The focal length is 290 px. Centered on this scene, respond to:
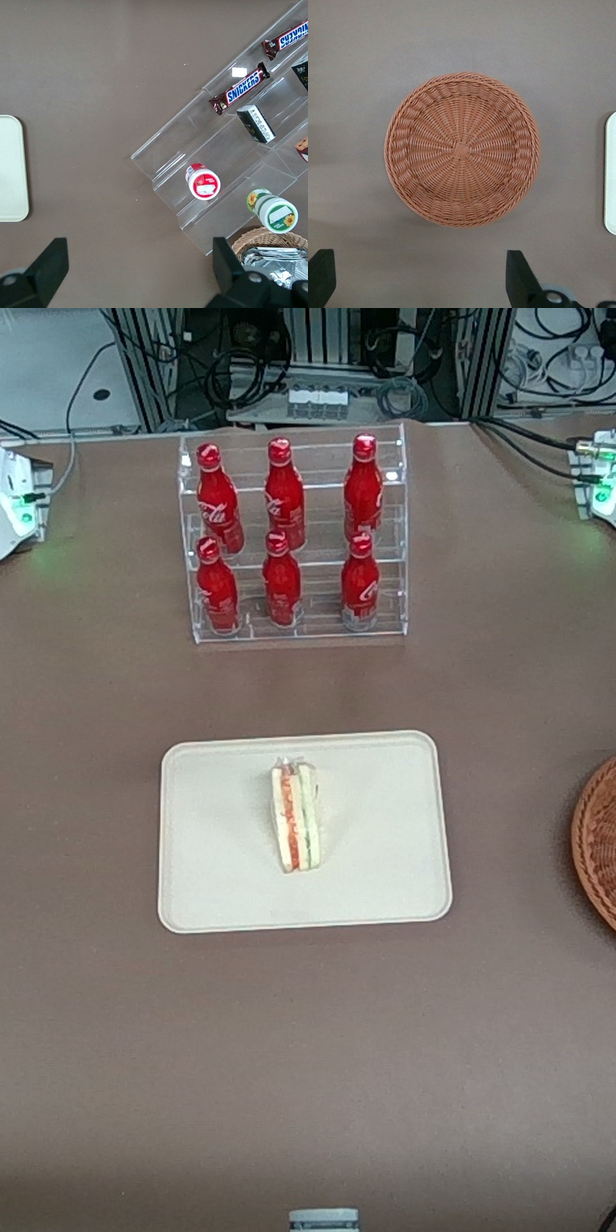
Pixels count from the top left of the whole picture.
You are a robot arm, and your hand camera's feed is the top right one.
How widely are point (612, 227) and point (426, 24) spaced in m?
0.572

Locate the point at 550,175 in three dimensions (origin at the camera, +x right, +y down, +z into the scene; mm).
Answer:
(183, 45, 620)

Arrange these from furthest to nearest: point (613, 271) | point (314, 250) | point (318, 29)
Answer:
point (613, 271)
point (314, 250)
point (318, 29)

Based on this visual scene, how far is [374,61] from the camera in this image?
22.60 inches

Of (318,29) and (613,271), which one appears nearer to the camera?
(318,29)

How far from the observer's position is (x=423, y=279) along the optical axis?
0.631 meters

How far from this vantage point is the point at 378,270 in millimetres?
623

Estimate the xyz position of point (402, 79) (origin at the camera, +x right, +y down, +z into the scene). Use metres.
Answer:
(-0.120, -0.148, 0.581)

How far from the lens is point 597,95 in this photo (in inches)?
23.88

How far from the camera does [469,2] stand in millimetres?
572

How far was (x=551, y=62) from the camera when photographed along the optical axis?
594mm

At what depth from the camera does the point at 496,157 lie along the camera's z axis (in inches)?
23.45

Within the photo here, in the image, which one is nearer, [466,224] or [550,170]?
[466,224]

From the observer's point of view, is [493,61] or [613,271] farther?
[613,271]

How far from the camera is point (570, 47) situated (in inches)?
23.34

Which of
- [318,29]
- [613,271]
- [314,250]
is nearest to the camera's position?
[318,29]

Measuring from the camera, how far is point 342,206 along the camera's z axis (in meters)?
0.604

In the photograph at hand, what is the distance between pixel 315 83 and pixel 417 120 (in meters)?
0.221

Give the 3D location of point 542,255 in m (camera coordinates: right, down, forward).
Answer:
(0.173, 0.222, 0.639)

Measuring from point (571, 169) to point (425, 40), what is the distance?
0.397 meters

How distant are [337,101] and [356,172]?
5.93 inches

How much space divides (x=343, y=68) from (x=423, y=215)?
335mm

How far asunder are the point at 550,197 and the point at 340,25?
0.551 meters
